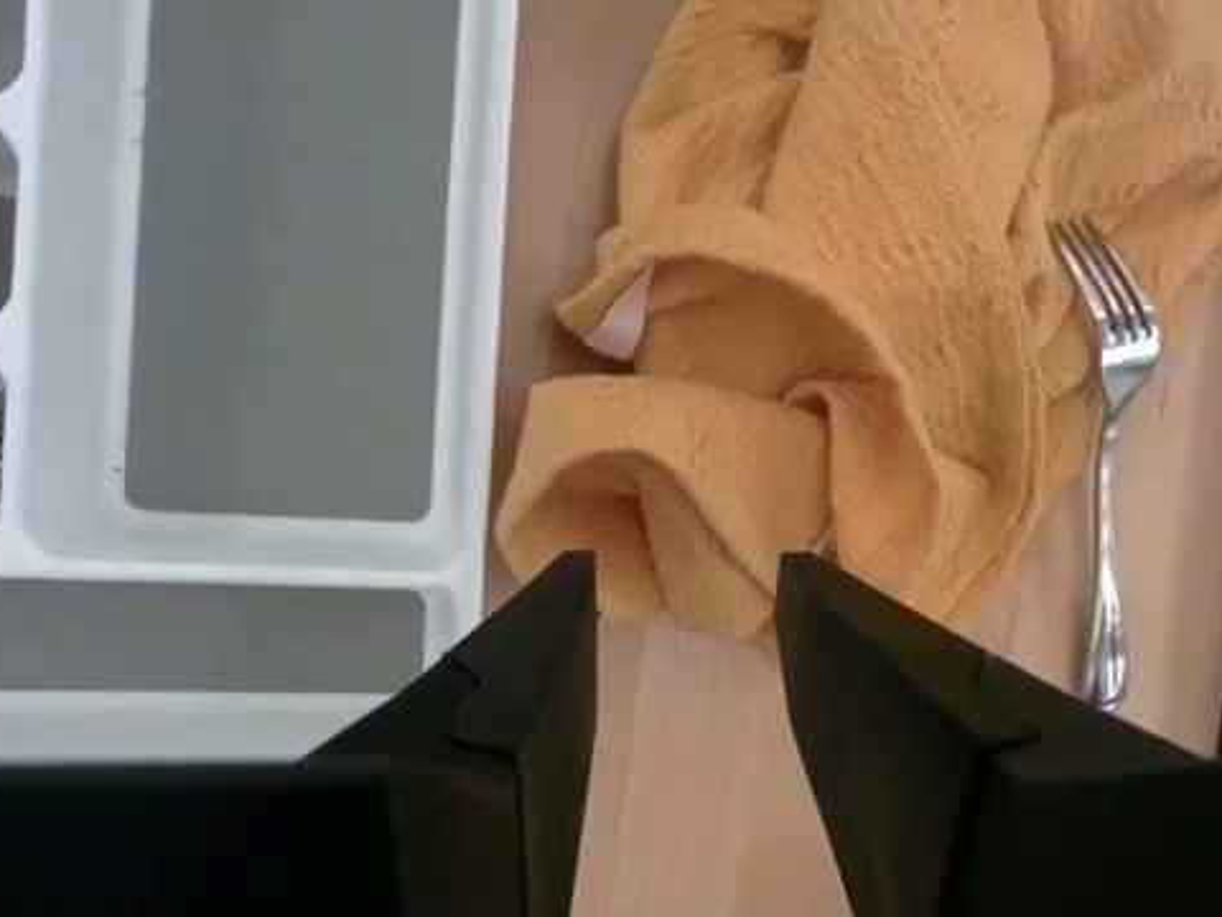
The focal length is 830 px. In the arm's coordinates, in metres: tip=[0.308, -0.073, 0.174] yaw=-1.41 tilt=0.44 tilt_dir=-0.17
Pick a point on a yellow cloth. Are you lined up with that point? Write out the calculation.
Yellow cloth: pixel (869, 332)
Going straight down, the gripper lands at: (557, 542)
Offset right in the image: about 0.072 m
Offset up in the image: about 0.056 m
Image right, in the arm's axes = (cos(yaw), sin(yaw)) = (cos(-1.41), sin(-1.41)) = (0.160, -0.987)
Image up, in the arm's axes = (-sin(yaw), cos(yaw)) = (0.987, 0.160)
Move = offset right * image right + offset up * image up = 0.072 * (0.160, -0.987) + 0.056 * (0.987, 0.160) = (0.067, -0.062) m
Goal = tip + move = (0.308, -0.073) + (0.067, -0.062) = (0.375, -0.135) m
Distance to move = sqrt(0.067^2 + (-0.062)^2) = 0.091 m
Lined up (within 0.02 m)? 0.091 >= 0.02, so no
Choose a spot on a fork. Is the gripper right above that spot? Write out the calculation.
Fork: pixel (1106, 459)
Going straight down, the gripper lands at: (557, 542)
Offset right in the image: about 0.214 m
Offset up in the image: about 0.030 m
Image right, in the arm's axes = (cos(yaw), sin(yaw)) = (cos(-1.41), sin(-1.41)) = (0.160, -0.987)
Image up, in the arm's axes = (-sin(yaw), cos(yaw)) = (0.987, 0.160)
Move = offset right * image right + offset up * image up = 0.214 * (0.160, -0.987) + 0.030 * (0.987, 0.160) = (0.064, -0.206) m
Goal = tip + move = (0.308, -0.073) + (0.064, -0.206) = (0.372, -0.279) m
Distance to move = sqrt(0.064^2 + (-0.206)^2) = 0.216 m
Lined up (within 0.02 m)? 0.216 >= 0.02, so no
